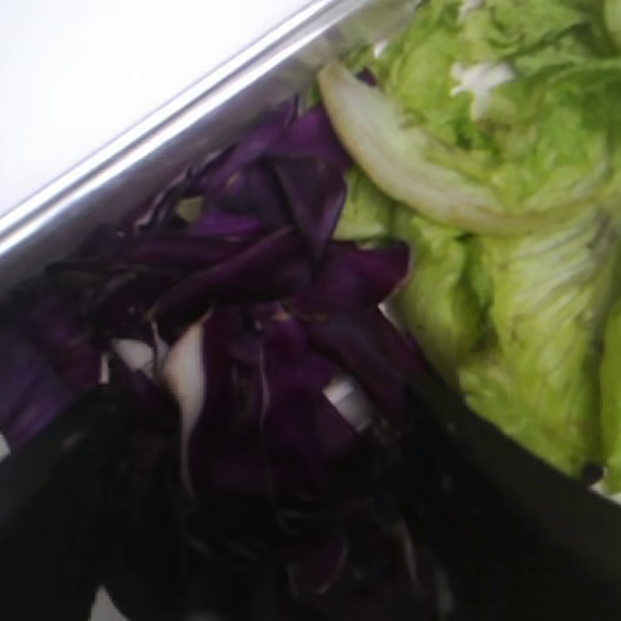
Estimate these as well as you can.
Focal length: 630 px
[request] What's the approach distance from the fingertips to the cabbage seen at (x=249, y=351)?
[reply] 19 mm
